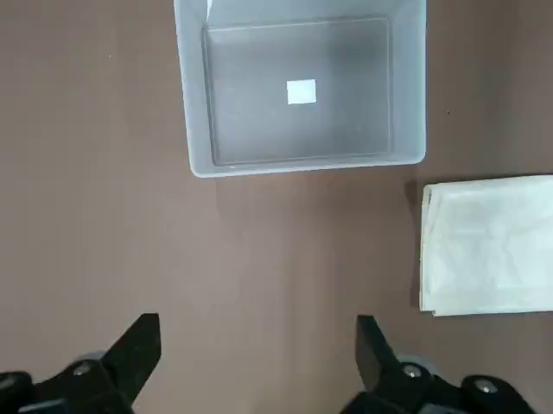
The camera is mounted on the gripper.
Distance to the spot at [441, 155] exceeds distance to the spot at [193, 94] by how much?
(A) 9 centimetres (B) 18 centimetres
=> (A)
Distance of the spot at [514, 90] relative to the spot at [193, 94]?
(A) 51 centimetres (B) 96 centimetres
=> (A)
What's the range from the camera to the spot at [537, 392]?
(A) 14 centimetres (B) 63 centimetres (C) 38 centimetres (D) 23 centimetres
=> (B)
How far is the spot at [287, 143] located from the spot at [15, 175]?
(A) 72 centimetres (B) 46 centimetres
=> (B)
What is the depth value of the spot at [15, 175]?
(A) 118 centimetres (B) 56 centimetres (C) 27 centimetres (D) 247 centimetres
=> (B)
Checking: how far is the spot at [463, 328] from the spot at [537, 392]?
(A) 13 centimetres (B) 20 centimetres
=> (B)
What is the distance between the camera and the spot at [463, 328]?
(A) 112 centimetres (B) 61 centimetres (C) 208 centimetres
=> (B)
